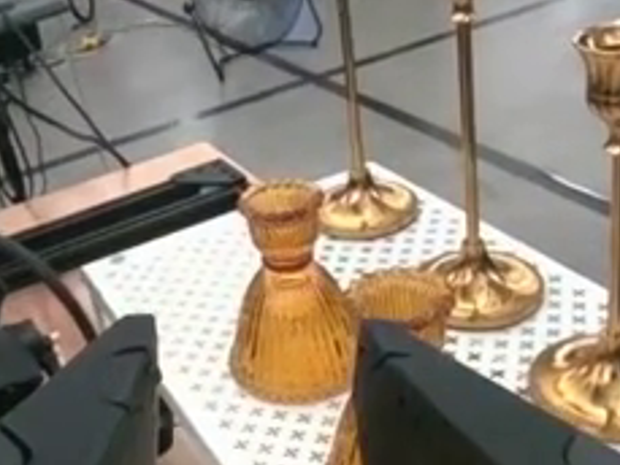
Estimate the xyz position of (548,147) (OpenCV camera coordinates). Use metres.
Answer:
(0.720, -0.266, 2.843)

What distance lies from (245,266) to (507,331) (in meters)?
0.156

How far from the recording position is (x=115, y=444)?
7.4cm

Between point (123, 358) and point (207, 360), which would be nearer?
point (123, 358)

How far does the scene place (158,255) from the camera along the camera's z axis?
0.540m

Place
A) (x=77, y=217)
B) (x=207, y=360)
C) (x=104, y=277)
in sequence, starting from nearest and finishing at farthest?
(x=207, y=360) < (x=104, y=277) < (x=77, y=217)

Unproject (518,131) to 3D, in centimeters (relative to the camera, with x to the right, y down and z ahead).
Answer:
(65.8, -33.0, 295.8)

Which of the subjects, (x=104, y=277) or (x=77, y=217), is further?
(x=77, y=217)

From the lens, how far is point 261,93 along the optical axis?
3.475m

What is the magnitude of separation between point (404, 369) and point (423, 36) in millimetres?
3888

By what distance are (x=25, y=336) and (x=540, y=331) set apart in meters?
0.246

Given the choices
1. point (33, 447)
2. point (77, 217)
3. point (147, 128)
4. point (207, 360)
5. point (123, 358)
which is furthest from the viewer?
point (147, 128)

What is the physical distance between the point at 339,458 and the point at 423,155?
2.578 metres

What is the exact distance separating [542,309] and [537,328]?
16 millimetres

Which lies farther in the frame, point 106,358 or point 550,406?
point 550,406

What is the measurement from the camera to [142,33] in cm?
434.9

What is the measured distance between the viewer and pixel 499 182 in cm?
269.3

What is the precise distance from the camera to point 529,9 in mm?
3963

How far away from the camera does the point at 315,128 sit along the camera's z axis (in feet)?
10.317

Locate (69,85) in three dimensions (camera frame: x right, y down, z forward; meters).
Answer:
(-1.084, -0.663, 3.815)

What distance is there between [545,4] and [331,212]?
3.738 metres

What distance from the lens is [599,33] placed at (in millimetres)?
332

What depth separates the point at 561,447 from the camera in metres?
0.075
